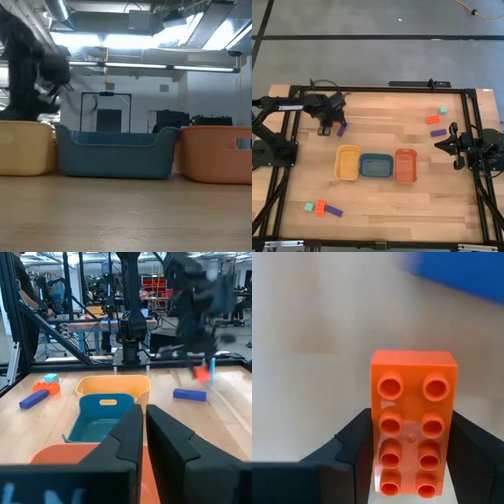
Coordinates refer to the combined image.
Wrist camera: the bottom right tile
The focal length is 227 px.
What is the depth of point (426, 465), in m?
0.092
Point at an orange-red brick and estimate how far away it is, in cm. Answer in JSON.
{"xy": [414, 420], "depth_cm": 8.9}
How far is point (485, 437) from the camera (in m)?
0.073
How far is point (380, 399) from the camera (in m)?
0.088
